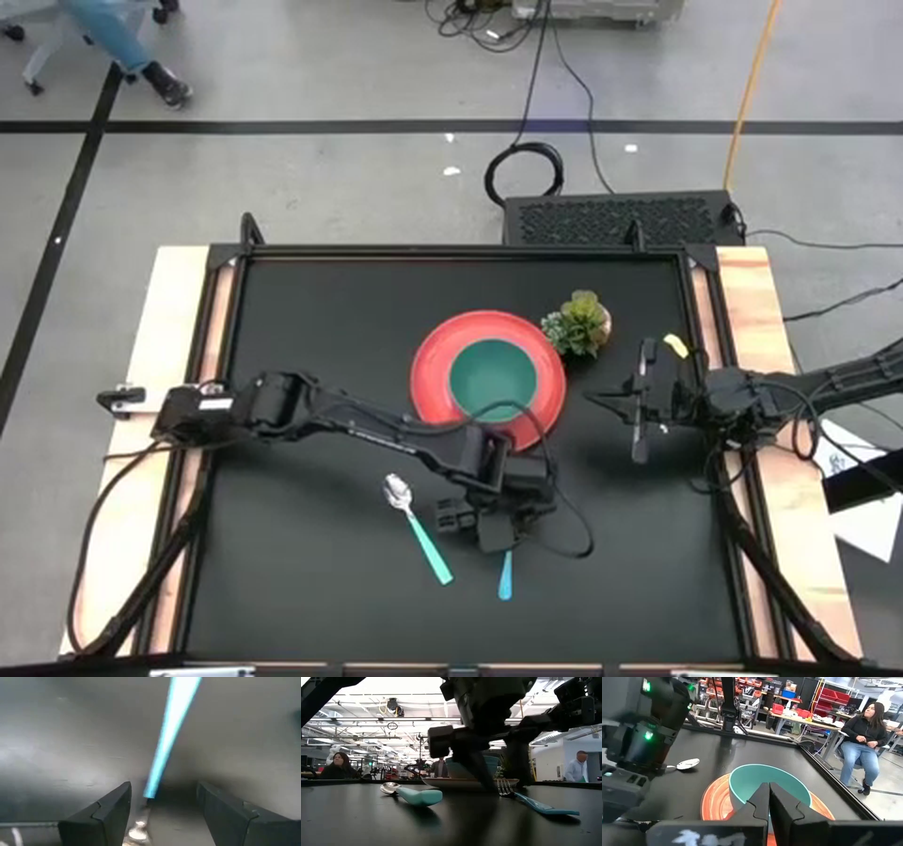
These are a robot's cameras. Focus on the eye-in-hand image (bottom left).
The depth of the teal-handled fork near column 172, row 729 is 12.4 cm.
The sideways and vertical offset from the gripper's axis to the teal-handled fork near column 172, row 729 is 0.6 cm to the right and 3.9 cm up.
